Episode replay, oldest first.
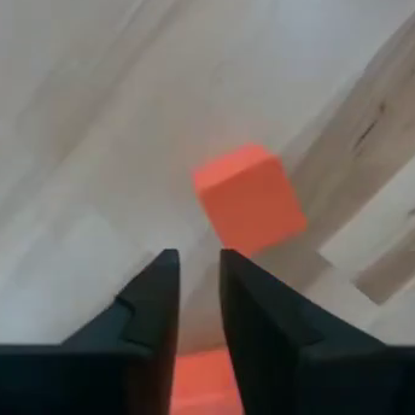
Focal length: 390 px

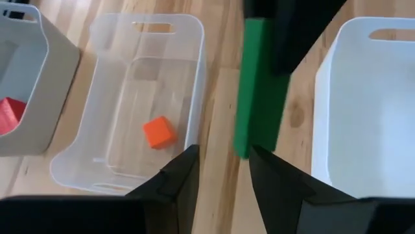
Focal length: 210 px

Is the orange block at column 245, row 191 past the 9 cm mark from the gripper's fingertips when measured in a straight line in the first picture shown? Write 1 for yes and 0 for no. 0
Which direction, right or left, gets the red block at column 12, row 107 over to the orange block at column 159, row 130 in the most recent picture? right
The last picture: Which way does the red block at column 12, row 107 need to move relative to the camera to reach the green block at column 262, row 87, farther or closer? closer
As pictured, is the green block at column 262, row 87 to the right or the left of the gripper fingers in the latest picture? right
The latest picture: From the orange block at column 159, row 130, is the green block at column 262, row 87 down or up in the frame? up
